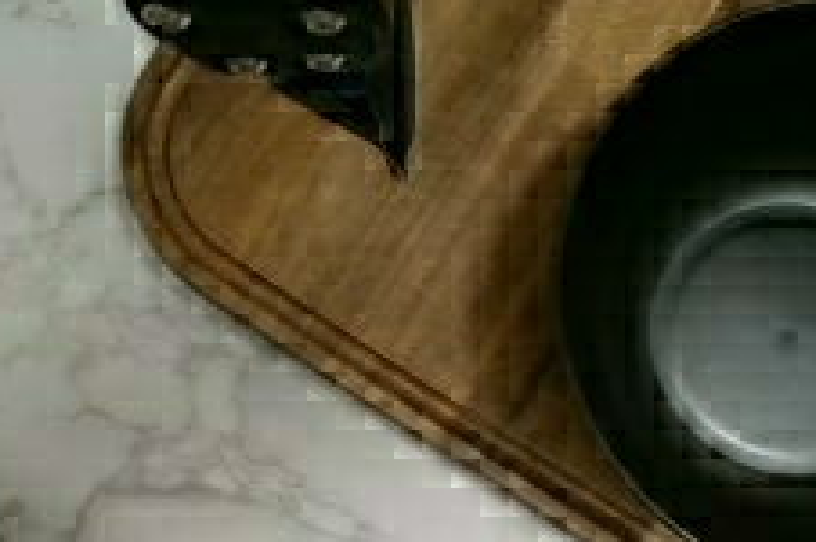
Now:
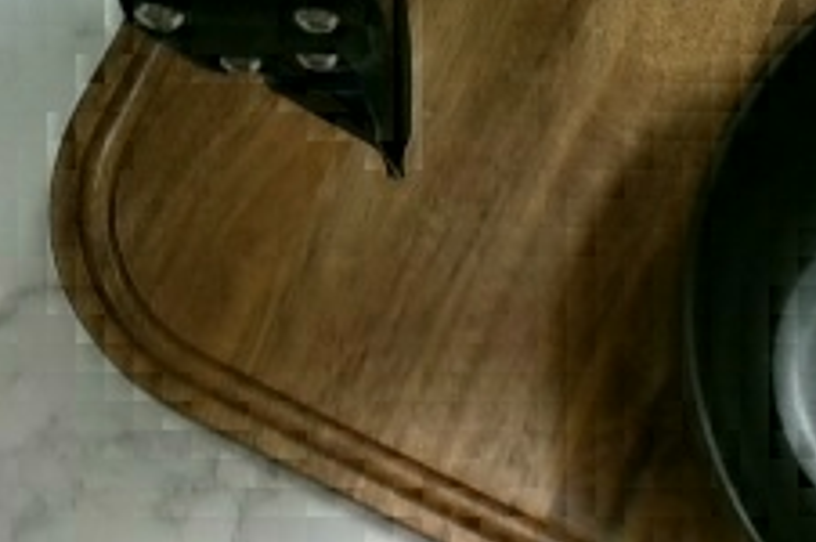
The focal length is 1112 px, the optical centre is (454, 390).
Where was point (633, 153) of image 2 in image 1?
[568, 137]
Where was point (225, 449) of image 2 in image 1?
[233, 326]
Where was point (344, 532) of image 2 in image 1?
[314, 398]
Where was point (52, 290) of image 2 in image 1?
[118, 192]
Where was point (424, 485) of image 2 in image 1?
[377, 369]
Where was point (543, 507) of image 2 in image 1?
[464, 396]
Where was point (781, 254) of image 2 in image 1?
[664, 225]
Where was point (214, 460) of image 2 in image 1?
[224, 333]
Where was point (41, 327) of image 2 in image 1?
[107, 218]
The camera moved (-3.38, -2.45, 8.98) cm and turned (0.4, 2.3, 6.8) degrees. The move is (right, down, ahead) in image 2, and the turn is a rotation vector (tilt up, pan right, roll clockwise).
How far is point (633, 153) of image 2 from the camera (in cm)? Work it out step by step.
Match in image 1: (568, 137)
Lens distortion: small
Without the rotation = (568, 137) rotated by (-0.4, -2.3, -6.8) degrees = (493, 137)
Parallax in x = 493 - 633 = -140 px
Pixels from centre = 493 - 454 = 39 px
Depth = (focal length × move right - pixels from centre × move ahead) / parallax = (1112 × (-3.38) - 39 × 8.98) / (-140) = (-3758.56 - 350.22) / (-140) = -4108.78 / (-140) = 29.3 cm
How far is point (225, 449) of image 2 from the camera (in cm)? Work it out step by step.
Match in image 1: (233, 326)
Lens distortion: small
Without the rotation = (233, 326) rotated by (-0.4, -2.3, -6.8) degrees = (181, 363)
Parallax in y = 363 - 449 = -86 px
Pixels from centre = 363 - 390 = -27 px
Depth = (focal length × move down - pixels from centre × move ahead) / parallax = (1112 × (-2.45) - (-27) × 8.98) / (-86) = (-2724.4 - (-242.46)) / (-86) = -2481.94 / (-86) = 28.9 cm
